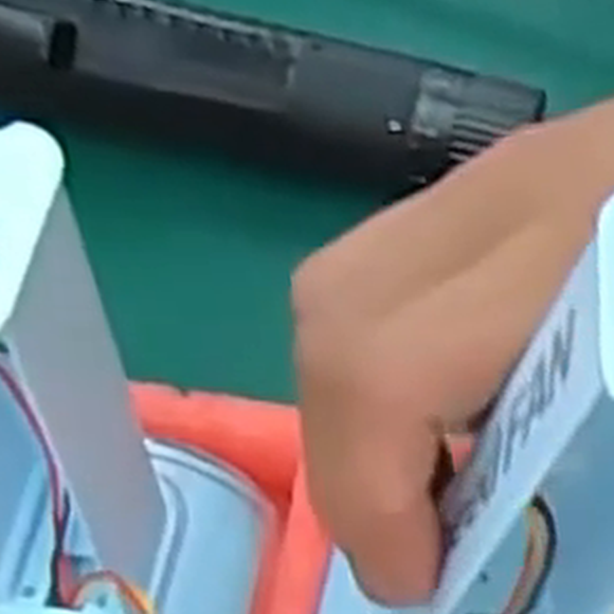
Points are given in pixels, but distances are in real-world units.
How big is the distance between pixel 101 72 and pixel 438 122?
0.289ft

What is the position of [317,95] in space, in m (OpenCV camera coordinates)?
(0.003, -0.052, 0.378)

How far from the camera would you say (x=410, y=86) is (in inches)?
14.72

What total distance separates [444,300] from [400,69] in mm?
169

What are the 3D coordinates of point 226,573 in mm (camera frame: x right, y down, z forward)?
(-15, 49, 280)

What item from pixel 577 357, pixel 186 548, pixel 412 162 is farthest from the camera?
pixel 412 162

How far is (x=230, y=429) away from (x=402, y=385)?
0.11 metres

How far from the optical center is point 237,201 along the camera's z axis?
397mm

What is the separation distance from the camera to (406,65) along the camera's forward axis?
0.38 meters

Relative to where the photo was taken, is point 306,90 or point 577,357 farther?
point 306,90

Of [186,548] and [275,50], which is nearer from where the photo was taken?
[186,548]

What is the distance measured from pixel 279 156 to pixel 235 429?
3.91 inches

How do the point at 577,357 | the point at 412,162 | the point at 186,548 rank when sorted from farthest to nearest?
the point at 412,162, the point at 186,548, the point at 577,357

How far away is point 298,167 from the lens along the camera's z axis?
1.274 ft

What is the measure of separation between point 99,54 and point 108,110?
0.054 ft

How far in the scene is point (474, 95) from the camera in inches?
14.65

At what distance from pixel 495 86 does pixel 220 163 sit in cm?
7.5

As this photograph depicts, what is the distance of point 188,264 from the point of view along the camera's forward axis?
40.0 centimetres

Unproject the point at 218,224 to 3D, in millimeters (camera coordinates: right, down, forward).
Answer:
(-23, -21, 397)

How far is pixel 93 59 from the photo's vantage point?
0.39 metres

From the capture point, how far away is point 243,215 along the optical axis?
39.6 cm

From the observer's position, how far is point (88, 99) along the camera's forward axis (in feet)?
1.30
